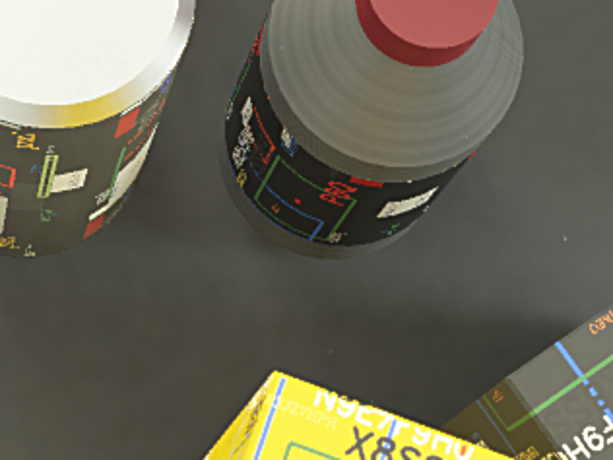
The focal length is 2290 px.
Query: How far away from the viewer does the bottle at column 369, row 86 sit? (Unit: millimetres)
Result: roughly 530 mm
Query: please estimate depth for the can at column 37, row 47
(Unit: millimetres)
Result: roughly 500 mm
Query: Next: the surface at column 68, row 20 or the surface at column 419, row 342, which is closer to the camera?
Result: the surface at column 68, row 20
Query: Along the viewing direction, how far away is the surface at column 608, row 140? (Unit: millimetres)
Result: roughly 650 mm
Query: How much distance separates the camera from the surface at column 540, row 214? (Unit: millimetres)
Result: roughly 641 mm
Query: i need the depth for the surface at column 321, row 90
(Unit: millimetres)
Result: roughly 536 mm
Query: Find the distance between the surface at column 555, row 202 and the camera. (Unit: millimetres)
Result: roughly 642 mm
